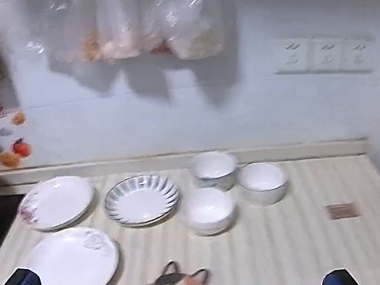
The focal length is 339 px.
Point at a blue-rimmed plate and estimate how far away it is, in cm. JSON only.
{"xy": [141, 199], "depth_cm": 81.1}
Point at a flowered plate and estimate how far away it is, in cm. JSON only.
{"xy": [58, 202], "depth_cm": 83.1}
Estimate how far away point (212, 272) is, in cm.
62.0
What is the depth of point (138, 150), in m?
0.88
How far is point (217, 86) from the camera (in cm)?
76.4
